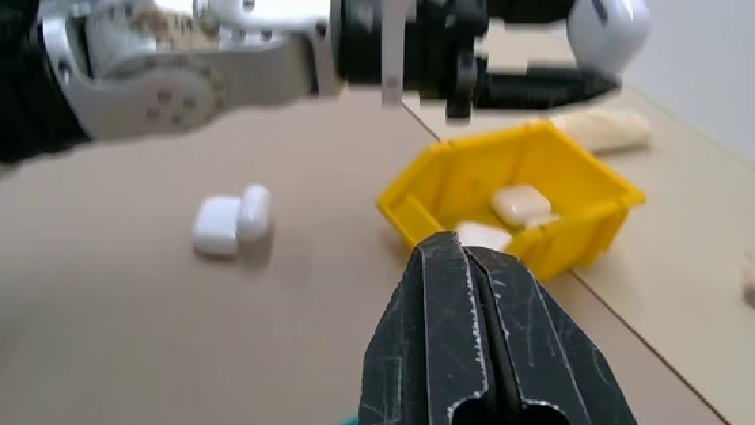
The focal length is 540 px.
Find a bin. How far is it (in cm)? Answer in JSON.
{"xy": [565, 232], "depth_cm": 36.4}
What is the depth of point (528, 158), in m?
0.472
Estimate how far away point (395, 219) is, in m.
0.394
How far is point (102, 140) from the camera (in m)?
0.265
